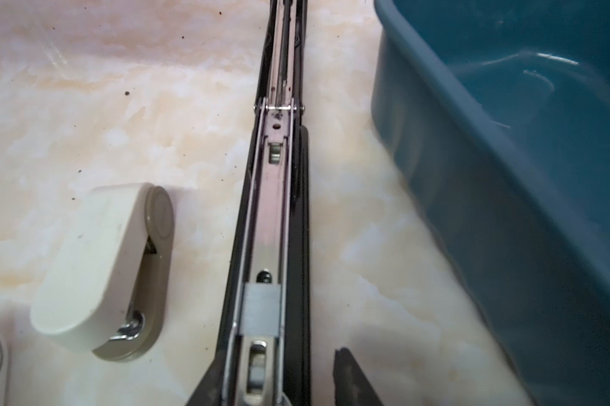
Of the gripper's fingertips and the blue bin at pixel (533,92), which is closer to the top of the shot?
The blue bin at pixel (533,92)
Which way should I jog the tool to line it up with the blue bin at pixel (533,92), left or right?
Right
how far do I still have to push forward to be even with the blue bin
0.115 meters
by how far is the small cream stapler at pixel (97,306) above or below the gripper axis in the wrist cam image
Up: 0.023 meters
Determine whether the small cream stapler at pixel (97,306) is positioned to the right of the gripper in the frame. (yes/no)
No
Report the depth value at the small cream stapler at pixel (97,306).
0.086 meters
